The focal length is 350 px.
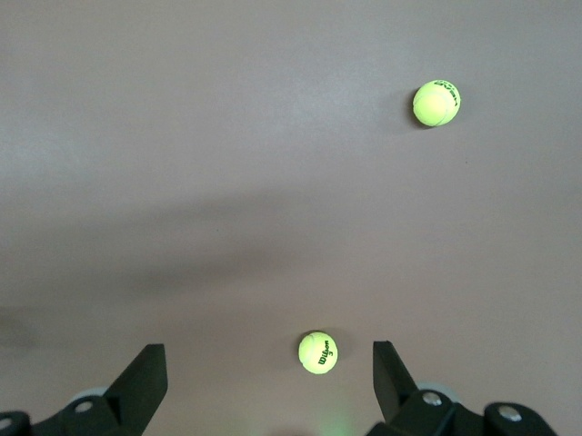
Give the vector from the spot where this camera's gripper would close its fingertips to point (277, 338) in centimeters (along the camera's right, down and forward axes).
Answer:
(-1.7, 15.8, 47.9)

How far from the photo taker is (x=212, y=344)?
2.105ft

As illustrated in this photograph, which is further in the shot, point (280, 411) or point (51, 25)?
point (280, 411)

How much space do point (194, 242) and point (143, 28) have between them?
1.115ft

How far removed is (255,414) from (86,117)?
1.998 feet

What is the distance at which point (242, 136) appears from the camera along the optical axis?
0.564 metres

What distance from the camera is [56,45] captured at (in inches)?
20.75

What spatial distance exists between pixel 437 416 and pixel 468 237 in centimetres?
57.9

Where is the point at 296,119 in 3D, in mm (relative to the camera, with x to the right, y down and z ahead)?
(4, -159, 560)

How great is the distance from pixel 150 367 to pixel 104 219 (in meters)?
0.526

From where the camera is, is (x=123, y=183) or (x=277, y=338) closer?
(x=123, y=183)

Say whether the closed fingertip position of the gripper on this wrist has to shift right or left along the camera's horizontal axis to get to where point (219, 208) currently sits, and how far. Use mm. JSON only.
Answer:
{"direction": "left", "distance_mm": 112}

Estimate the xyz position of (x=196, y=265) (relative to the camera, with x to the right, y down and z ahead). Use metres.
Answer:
(-0.167, 0.080, 0.608)

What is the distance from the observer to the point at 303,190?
58.5 centimetres

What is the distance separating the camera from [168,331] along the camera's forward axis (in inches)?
24.93

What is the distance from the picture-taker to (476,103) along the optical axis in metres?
0.562

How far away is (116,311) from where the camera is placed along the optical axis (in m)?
0.622

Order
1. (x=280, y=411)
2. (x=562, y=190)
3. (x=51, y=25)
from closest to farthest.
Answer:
(x=51, y=25), (x=562, y=190), (x=280, y=411)

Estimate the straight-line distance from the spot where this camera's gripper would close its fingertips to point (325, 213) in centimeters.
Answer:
44.1

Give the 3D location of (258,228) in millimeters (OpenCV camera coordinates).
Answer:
(-58, 15, 597)

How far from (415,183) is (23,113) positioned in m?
0.638

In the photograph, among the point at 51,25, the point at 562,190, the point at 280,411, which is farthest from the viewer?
the point at 280,411

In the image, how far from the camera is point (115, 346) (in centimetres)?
63.7

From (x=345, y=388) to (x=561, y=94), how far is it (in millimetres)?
631

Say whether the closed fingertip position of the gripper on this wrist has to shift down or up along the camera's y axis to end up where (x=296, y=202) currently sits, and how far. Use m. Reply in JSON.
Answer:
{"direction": "up", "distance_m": 0.089}

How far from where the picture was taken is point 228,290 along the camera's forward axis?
2.033 feet

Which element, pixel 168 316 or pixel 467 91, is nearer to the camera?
pixel 467 91
